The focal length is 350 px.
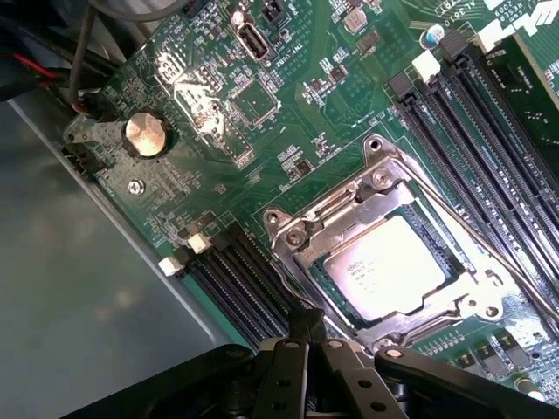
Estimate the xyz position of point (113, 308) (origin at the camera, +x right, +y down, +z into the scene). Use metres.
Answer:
(-0.079, 0.045, 0.163)

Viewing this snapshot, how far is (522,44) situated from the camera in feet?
0.326

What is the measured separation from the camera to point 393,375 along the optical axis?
94 mm

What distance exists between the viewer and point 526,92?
0.366 ft

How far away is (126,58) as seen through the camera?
0.555 ft

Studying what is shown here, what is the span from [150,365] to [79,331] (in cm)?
4.1

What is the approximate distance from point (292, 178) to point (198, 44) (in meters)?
0.070

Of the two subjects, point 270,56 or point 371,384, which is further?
point 270,56

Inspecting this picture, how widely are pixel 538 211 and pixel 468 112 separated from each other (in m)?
0.049

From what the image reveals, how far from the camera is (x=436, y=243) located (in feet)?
0.490

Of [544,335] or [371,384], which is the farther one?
[544,335]

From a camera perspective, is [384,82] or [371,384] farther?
[384,82]

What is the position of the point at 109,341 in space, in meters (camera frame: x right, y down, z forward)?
(-0.081, 0.061, 0.162)

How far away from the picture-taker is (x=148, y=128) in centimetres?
15.6

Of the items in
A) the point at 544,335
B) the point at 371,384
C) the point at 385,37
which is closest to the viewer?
the point at 371,384

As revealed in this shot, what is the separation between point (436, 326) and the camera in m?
0.160

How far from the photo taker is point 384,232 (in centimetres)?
14.8

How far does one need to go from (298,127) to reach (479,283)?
0.347 ft

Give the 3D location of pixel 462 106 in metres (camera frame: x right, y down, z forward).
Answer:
(0.072, -0.042, 0.134)

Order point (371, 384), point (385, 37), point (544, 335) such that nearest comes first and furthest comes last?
point (371, 384), point (385, 37), point (544, 335)

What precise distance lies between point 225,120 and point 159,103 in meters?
0.032

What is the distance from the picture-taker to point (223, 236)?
0.150m

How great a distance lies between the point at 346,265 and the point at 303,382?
0.256 ft
